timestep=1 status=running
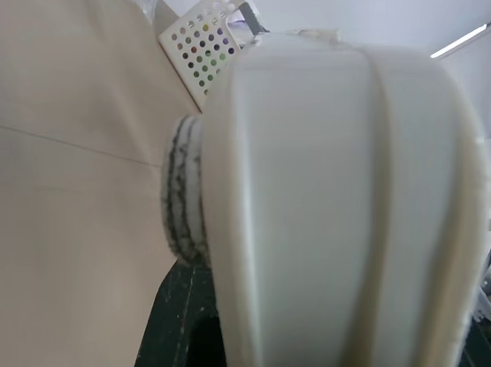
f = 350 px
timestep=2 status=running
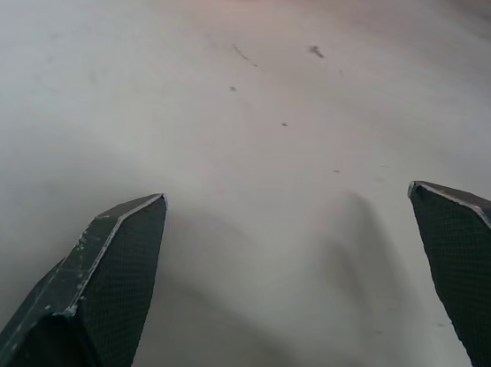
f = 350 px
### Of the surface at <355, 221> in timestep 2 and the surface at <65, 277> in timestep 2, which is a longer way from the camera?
The surface at <355, 221> in timestep 2 lies farther out.

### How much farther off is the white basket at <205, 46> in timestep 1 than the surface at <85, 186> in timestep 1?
11 inches farther.

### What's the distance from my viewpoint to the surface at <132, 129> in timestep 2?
Its depth is about 5 inches.

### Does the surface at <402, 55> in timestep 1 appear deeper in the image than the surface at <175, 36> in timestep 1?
no

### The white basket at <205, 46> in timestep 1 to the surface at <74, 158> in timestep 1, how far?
Estimated: 13 inches.

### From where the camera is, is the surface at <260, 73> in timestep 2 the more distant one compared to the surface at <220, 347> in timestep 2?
yes

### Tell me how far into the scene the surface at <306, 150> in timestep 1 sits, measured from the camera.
2 inches.

